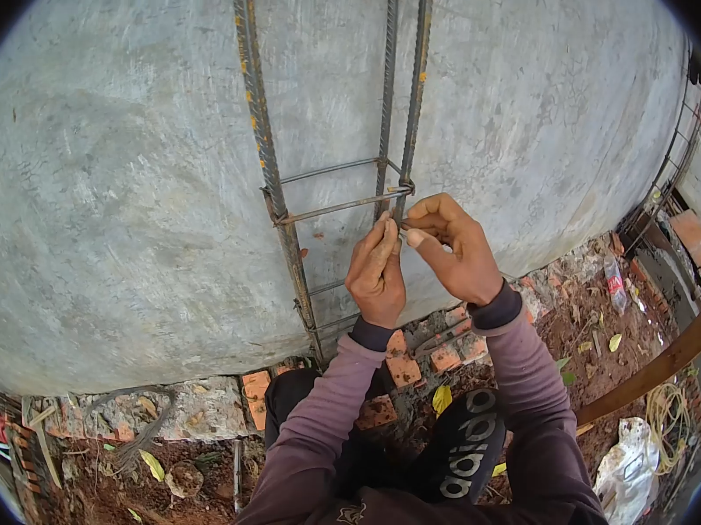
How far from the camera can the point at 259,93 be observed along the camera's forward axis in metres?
0.143

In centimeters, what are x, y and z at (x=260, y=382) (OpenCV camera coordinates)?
(-24.5, 32.6, 65.0)

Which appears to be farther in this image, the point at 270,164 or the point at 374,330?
the point at 374,330

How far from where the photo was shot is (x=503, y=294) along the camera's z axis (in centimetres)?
25.3

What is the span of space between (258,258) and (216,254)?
2.48 inches

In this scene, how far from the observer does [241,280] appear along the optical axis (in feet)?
1.309

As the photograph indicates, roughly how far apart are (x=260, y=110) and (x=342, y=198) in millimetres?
193

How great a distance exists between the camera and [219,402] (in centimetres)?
60.1

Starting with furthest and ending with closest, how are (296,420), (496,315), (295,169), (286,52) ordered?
1. (296,420)
2. (295,169)
3. (496,315)
4. (286,52)

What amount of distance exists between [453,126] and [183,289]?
1.494 feet

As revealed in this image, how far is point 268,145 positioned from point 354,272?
193 mm

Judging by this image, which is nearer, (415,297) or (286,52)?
(286,52)

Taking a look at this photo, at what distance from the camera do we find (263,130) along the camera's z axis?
166mm

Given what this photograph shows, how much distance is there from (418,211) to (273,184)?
0.162m

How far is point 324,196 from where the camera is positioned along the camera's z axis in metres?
0.330

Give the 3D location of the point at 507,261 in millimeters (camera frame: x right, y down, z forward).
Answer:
(463, -4, 700)

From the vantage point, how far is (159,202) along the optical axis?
24.6cm

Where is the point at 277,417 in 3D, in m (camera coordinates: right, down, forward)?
(-0.141, 0.299, 0.446)

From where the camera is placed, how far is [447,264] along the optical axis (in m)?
0.247

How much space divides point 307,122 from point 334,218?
14.7 centimetres

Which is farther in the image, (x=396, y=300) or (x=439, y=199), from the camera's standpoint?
(x=396, y=300)

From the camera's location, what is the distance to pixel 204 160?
23.7cm

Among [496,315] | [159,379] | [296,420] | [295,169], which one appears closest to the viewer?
[496,315]
